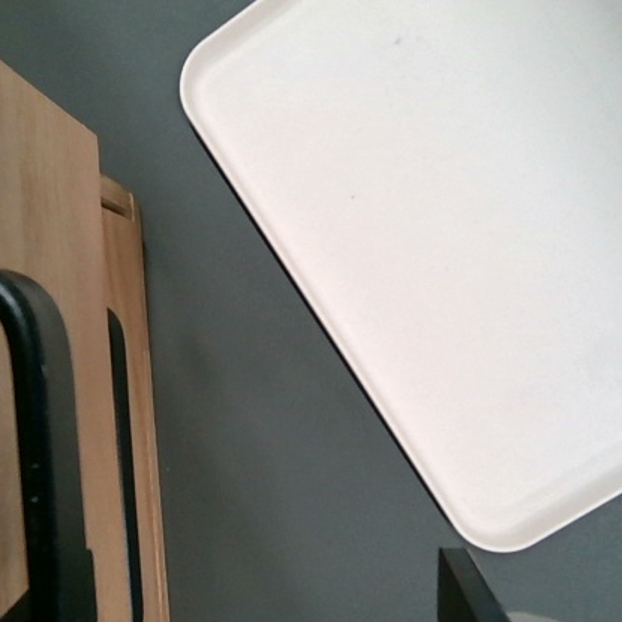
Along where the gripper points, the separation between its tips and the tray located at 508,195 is 22.2 cm.
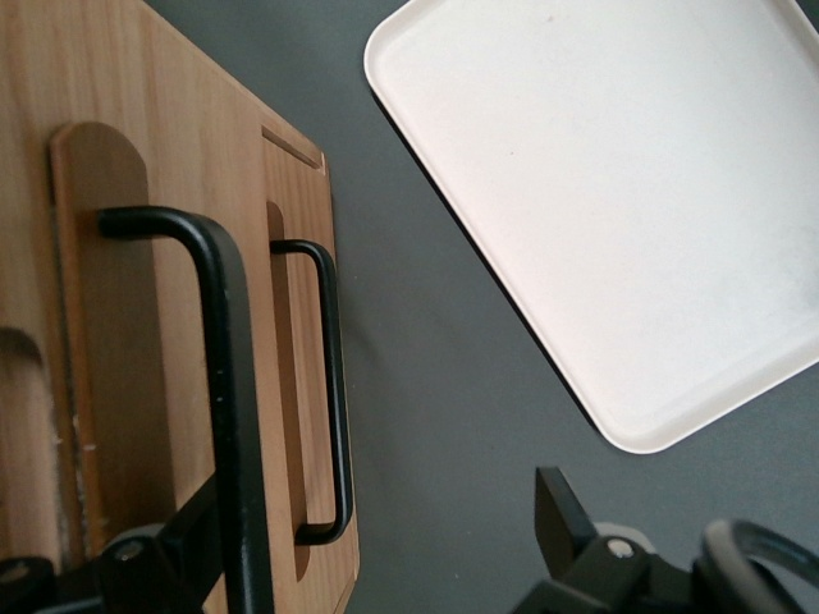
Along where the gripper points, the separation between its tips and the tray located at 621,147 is 22.5 cm.
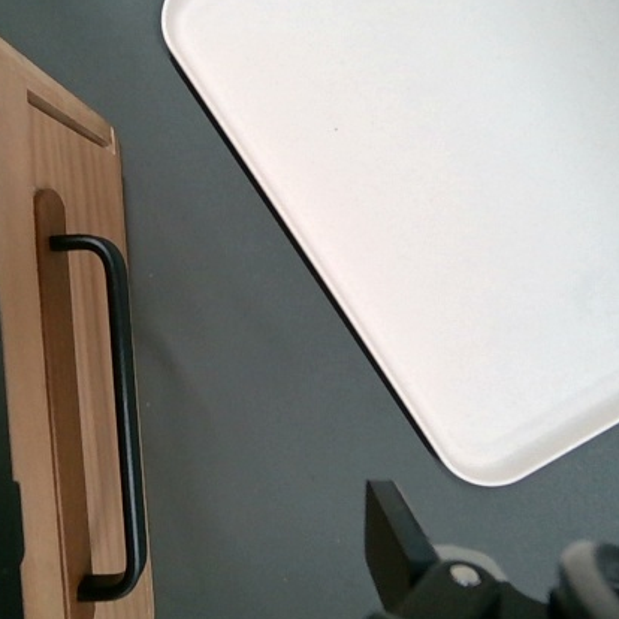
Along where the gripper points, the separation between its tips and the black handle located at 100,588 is 9.4 cm.
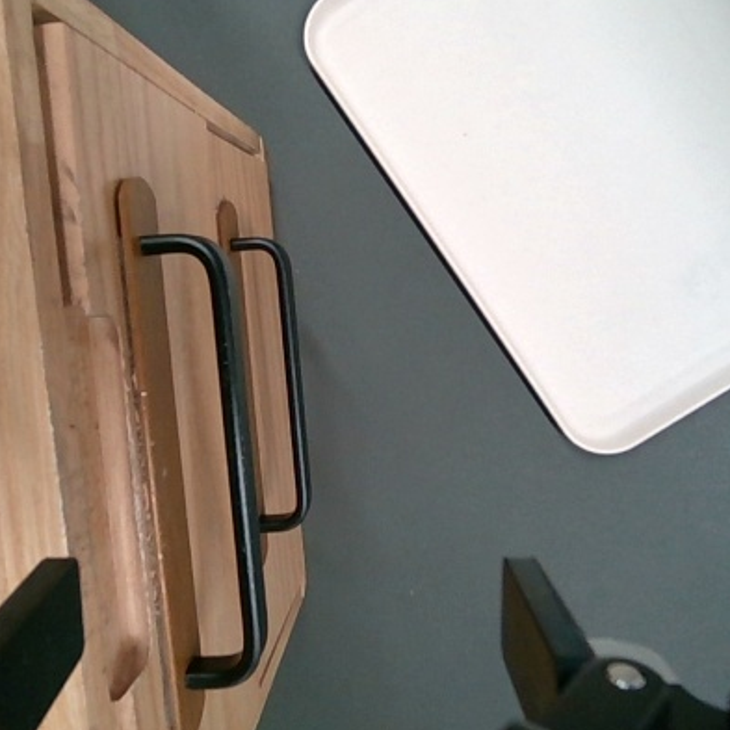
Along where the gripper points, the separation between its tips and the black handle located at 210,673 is 9.9 cm.
